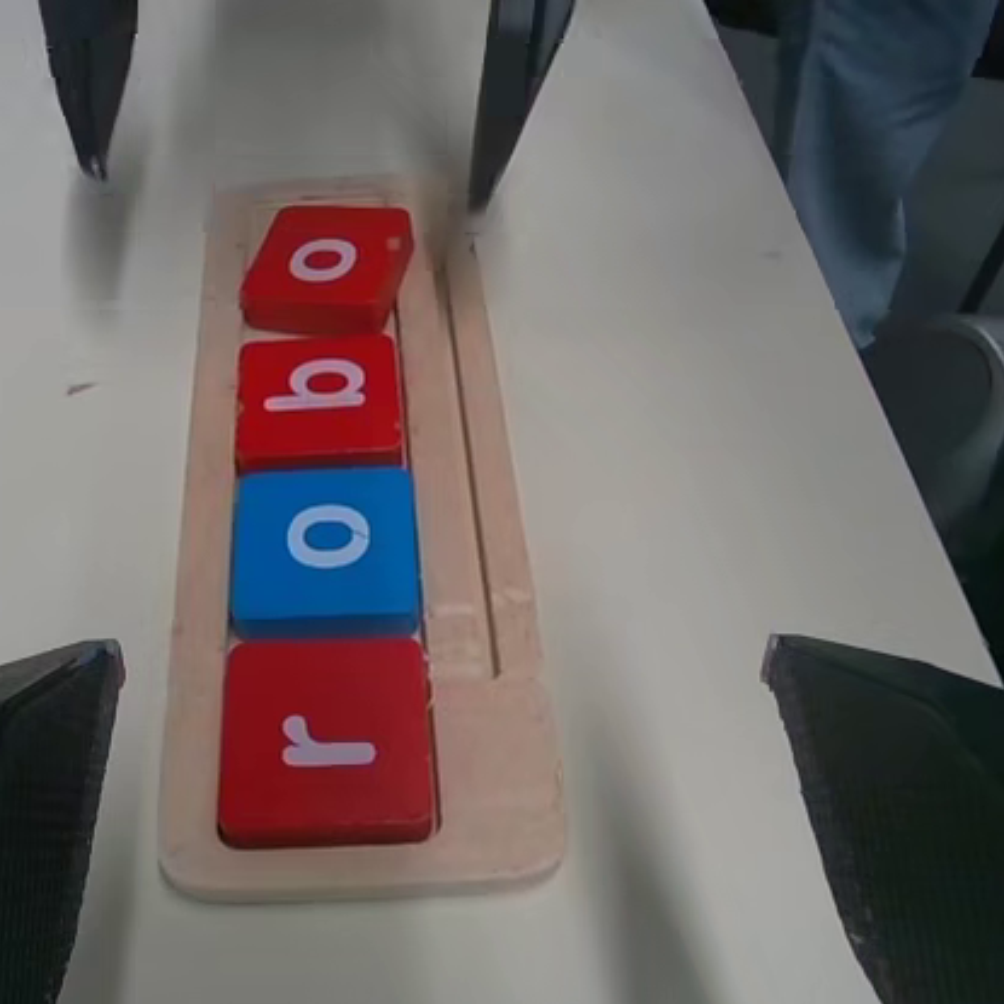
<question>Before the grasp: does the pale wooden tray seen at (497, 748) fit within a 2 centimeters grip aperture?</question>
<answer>no</answer>
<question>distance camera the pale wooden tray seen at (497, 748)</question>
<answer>The depth is 13.5 centimeters.</answer>
